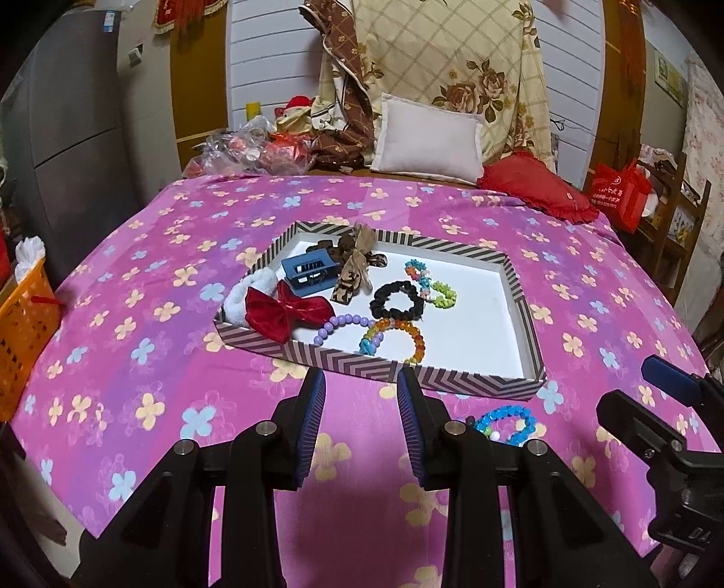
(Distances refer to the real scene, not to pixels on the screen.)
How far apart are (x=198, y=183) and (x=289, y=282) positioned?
0.625 meters

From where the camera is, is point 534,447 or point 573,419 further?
point 573,419

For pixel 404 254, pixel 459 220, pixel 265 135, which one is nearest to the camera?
pixel 404 254

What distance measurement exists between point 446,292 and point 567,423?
21.5 centimetres

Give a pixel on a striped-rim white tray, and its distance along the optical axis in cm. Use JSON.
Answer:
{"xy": [480, 383], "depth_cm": 22.1}

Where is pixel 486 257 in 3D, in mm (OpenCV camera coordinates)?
(183, -70, 380)

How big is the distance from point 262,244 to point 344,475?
0.369m

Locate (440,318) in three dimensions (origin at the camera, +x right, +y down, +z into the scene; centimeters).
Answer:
(9.0, 1.6, 31.6)

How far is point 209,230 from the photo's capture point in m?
0.475

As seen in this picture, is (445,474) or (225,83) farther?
(225,83)

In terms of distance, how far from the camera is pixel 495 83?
729 millimetres

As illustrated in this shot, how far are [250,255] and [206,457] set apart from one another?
1.211ft

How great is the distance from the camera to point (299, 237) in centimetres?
42.5

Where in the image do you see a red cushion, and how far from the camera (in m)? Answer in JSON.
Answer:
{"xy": [534, 186], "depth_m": 0.681}

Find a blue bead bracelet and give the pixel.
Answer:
(507, 423)

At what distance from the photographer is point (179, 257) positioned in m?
0.406

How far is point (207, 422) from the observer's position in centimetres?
20.8

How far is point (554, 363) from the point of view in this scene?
265mm

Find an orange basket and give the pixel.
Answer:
(23, 335)

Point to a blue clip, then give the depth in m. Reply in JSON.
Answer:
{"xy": [310, 272], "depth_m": 0.326}

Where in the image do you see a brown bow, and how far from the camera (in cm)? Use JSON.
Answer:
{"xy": [355, 267], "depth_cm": 33.2}

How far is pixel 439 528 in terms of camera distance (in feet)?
0.494

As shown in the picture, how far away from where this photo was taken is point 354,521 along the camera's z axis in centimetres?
15.7
